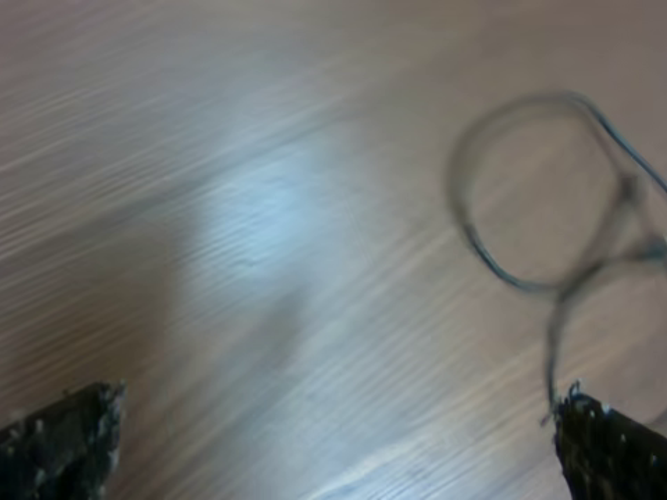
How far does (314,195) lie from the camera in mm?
290

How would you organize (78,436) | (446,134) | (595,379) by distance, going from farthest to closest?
(595,379), (446,134), (78,436)

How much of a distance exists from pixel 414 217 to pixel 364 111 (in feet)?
0.256

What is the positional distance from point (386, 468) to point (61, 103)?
30.0 cm

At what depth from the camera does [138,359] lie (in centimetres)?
26.2

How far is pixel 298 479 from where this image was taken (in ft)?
0.934

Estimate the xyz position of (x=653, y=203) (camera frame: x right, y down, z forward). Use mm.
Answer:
(264, -38, 363)

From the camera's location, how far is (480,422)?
12.56 inches

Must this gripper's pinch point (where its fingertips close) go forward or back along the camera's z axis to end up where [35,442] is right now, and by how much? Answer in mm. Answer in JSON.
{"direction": "back", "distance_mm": 24}

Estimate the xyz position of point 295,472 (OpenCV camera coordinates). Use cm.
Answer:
(-2.4, 14.1, 28.5)

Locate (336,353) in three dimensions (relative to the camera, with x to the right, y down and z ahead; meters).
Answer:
(0.002, 0.067, 0.293)

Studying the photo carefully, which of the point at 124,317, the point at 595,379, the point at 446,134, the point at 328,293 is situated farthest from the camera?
the point at 595,379

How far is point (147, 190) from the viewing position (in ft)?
0.869

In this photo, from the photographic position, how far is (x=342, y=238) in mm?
295

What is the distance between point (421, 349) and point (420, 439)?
0.062 meters

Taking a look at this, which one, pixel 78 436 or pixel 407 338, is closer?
pixel 78 436

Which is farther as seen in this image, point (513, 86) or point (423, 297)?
point (513, 86)

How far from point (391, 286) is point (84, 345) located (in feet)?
0.615

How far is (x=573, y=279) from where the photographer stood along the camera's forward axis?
1.120 feet

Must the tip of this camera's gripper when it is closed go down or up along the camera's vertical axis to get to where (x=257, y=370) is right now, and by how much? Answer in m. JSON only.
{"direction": "down", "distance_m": 0.040}

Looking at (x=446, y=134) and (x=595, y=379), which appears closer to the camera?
(x=446, y=134)

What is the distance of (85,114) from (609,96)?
376 millimetres

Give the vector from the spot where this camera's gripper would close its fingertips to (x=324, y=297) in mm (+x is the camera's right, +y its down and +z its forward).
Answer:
(-7, -3, 196)

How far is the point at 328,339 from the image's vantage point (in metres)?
0.291

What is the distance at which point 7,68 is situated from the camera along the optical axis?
248 mm

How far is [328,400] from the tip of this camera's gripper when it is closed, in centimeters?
20.5
